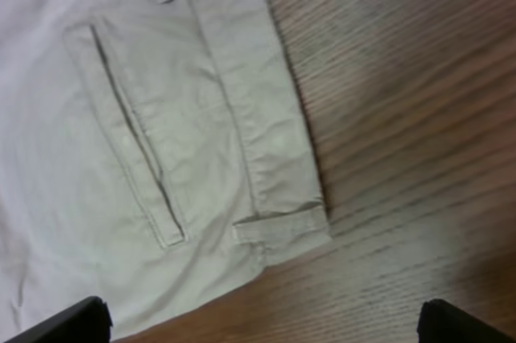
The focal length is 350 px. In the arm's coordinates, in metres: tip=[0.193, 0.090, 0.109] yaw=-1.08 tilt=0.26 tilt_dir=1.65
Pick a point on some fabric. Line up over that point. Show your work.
Fabric: at (123, 190)
Spot straight below the gripper: (308, 196)
Error right in the image ~ -0.129 m
Error up in the image ~ -0.013 m
Image right, in the arm's axes = (cos(yaw), sin(yaw)) = (cos(-1.08), sin(-1.08)) = (0.471, -0.882)
Image up, in the arm's axes = (-sin(yaw), cos(yaw)) = (0.882, 0.471)
Move = error right * image right + error up * image up = -0.129 * (0.471, -0.882) + (-0.013) * (0.882, 0.471) = (-0.072, 0.108) m
Target = tip + move = (0.193, 0.090) + (-0.072, 0.108) = (0.121, 0.198) m
Length of the move = sqrt((-0.072)**2 + 0.108**2) = 0.130 m
Lined up to begin with (within 0.02 m)? 0.130 >= 0.02, so no
